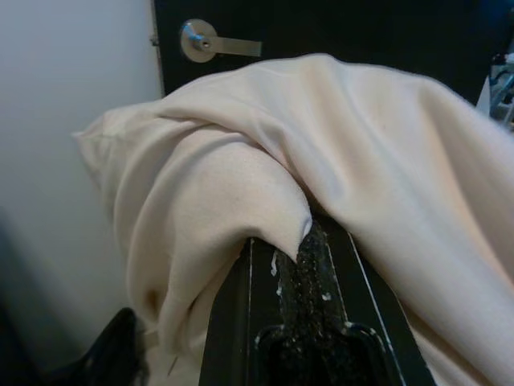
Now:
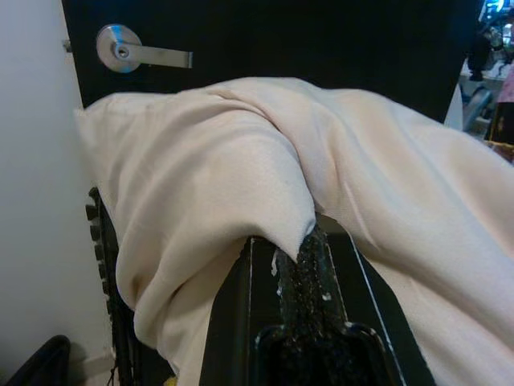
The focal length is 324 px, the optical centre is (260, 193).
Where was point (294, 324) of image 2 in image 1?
on the gripper
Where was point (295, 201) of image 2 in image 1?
moved
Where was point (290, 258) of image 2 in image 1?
on the gripper
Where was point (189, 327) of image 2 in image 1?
hidden
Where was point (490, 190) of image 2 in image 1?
out of view
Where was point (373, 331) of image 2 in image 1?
on the gripper
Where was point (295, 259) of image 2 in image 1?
on the gripper
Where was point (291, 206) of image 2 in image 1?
moved
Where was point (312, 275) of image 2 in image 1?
on the gripper
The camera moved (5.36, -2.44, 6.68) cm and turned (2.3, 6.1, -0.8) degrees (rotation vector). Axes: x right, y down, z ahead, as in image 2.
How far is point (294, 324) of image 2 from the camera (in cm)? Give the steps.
Same point in image 1: it moves with the camera, so can't triangulate
Depth ≈ 6.1 cm
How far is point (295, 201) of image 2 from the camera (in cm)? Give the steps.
Same point in image 1: it moved, so can't triangulate
Depth ≈ 7.8 cm
